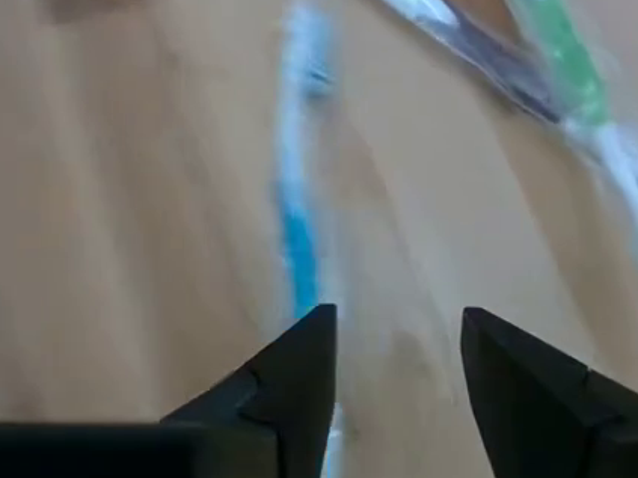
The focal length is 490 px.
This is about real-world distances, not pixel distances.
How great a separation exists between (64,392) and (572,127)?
0.178 meters

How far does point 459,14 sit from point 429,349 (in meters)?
0.117

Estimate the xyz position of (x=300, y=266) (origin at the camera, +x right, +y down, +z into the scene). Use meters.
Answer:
(-0.005, 0.008, 0.151)

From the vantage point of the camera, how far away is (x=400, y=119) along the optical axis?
16.1cm

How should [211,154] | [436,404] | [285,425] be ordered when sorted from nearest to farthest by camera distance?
[285,425] → [436,404] → [211,154]

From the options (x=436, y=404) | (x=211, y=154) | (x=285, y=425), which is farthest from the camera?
(x=211, y=154)

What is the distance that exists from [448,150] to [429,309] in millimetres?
53

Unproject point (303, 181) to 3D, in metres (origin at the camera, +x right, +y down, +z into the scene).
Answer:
(-0.004, -0.018, 0.157)

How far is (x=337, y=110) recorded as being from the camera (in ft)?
0.535

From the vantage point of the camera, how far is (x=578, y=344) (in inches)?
5.62

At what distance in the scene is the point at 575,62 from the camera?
0.537 feet

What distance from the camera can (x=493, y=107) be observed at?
6.35 inches

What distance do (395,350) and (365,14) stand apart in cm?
11.6

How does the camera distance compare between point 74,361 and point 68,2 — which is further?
point 68,2

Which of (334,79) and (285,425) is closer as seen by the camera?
(285,425)

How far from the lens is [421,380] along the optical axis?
14.1 cm

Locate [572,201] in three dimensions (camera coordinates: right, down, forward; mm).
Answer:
(82, -12, 153)

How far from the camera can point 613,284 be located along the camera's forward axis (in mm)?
147

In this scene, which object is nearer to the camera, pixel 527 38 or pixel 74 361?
pixel 74 361

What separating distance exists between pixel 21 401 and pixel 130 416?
0.031 m

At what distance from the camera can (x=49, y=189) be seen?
0.159 m

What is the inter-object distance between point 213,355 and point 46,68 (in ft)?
0.365

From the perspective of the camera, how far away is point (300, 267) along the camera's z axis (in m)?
0.151
